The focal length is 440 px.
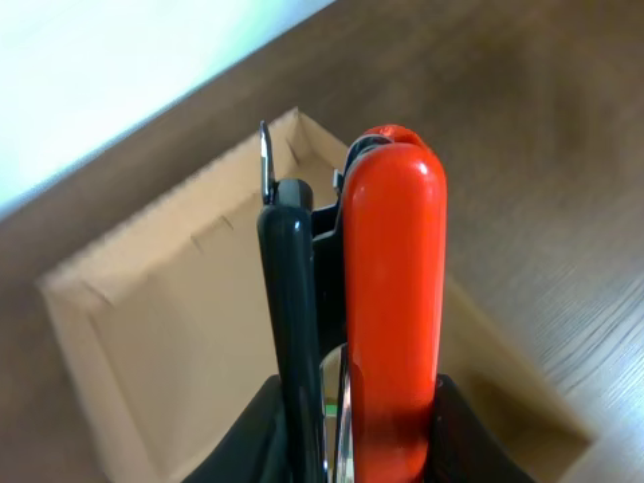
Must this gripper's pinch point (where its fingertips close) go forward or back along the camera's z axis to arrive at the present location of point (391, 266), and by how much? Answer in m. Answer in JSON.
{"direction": "back", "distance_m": 0.028}

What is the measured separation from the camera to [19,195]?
397 millimetres

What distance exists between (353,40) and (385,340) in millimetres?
423

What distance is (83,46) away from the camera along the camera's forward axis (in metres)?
0.331

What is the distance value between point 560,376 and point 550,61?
0.305 metres

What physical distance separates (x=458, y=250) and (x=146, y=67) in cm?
30.3

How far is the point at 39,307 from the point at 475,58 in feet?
1.472

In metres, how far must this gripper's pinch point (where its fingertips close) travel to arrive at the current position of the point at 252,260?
0.231

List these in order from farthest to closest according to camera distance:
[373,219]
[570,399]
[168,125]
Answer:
[168,125]
[570,399]
[373,219]

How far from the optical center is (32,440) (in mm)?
338

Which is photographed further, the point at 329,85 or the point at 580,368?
the point at 329,85

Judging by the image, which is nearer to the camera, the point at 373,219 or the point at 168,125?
the point at 373,219

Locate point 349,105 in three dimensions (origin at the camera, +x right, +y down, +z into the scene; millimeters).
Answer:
(27, -129, 411)

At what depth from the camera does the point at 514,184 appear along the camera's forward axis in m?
0.377

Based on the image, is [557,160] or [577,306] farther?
[557,160]

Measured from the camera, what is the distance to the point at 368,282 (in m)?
0.069

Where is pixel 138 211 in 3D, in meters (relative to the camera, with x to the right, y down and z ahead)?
(-0.156, -0.026, 0.390)

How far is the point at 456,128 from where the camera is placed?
15.66 inches

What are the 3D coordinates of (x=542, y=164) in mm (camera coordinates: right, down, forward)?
(203, -71, 382)

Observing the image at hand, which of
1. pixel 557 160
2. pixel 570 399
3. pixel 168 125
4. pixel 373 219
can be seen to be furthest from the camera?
pixel 168 125

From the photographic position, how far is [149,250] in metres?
0.314

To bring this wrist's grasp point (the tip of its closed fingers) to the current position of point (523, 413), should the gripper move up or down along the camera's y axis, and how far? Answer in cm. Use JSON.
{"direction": "down", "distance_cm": 9.6}

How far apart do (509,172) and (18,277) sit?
427mm

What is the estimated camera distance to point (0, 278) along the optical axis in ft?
1.239

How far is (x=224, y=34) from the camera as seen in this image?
0.401m

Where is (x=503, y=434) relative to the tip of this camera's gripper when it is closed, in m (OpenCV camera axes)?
(0.130, 0.112, 0.223)

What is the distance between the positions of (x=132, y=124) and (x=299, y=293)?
0.400m
